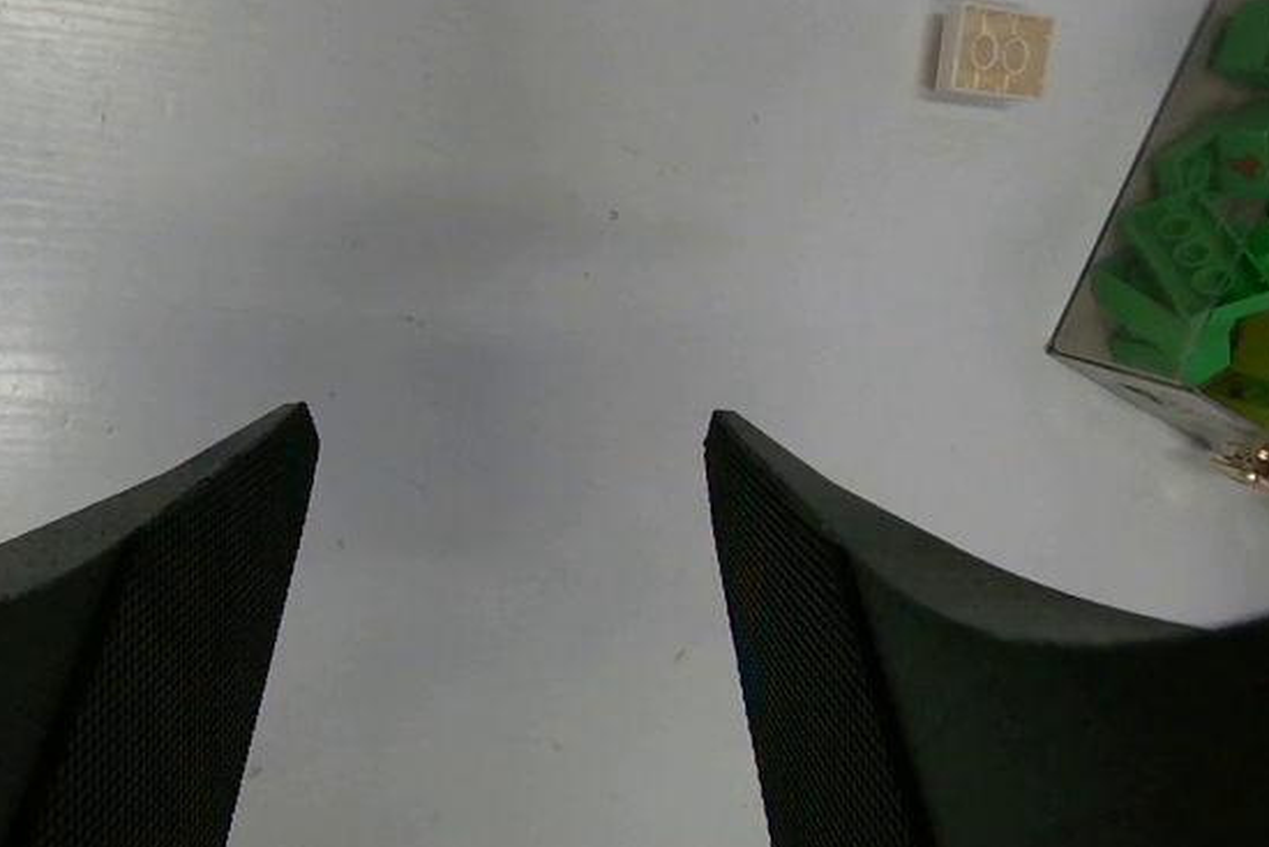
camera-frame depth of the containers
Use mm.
390
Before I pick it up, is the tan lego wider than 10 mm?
yes
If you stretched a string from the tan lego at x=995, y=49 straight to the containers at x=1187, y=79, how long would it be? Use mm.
129
